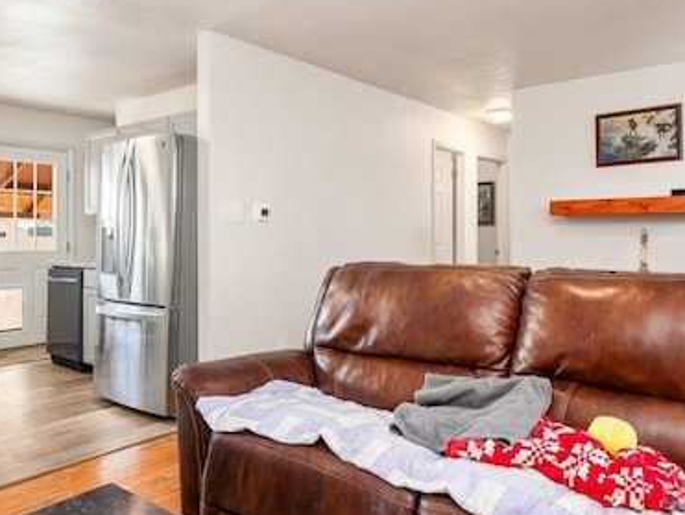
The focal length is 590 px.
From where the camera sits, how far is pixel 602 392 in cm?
178

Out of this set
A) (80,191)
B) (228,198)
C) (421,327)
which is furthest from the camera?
(80,191)

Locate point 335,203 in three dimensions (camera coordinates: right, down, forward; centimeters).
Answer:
(-4, -42, 460)

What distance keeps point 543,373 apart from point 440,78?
3.32 m

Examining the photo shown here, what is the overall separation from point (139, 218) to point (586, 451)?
125 inches

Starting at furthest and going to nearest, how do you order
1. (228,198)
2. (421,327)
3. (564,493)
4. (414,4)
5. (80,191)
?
(80,191)
(228,198)
(414,4)
(421,327)
(564,493)

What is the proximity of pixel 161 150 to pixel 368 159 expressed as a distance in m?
1.78

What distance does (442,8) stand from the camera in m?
3.23

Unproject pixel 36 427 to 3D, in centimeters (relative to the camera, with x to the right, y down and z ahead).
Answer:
(-178, 99, 361)

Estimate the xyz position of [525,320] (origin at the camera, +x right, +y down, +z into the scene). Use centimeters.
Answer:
(63, 21, 201)

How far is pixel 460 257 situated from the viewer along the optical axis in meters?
6.23

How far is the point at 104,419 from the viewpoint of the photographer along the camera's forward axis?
378 centimetres

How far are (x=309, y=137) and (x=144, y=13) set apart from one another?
1.39 metres

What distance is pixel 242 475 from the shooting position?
190 cm

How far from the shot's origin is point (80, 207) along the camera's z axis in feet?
21.0

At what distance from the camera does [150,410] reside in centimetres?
383

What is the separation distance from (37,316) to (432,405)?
543cm

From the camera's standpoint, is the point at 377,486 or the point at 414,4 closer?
the point at 377,486

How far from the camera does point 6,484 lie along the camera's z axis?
279 centimetres

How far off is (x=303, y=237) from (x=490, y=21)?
1.91 m

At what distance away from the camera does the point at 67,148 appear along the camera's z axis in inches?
247

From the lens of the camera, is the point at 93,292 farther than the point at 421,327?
Yes

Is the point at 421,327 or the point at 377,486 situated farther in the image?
the point at 421,327
